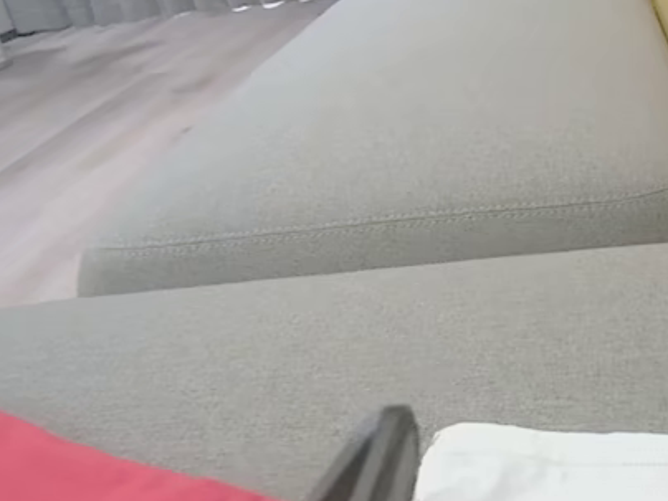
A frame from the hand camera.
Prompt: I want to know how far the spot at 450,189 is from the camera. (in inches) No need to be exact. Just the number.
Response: 27

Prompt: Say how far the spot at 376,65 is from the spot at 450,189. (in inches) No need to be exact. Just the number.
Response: 14

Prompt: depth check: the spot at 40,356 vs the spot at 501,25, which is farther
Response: spot at 501,25

